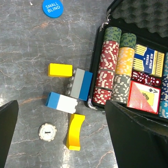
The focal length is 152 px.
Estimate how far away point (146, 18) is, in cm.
34.1
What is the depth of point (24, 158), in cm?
31.5
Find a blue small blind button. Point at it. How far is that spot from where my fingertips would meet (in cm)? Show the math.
Where the fingertips would meet: pixel (61, 103), depth ~ 14.9 cm
Blue small blind button: pixel (52, 7), depth ~ 35.8 cm
Ahead = object depth - fingertip depth = 35.8 - 14.9 = 20.9 cm
Right of the fingertips ~ -2.3 cm
Down from the fingertips ~ -20.2 cm
Straight-line distance = sqrt(ahead**2 + right**2 + down**2) = sqrt(20.9**2 + (-2.3)**2 + (-20.2)**2) = 29.2 cm
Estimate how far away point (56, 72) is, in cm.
32.4
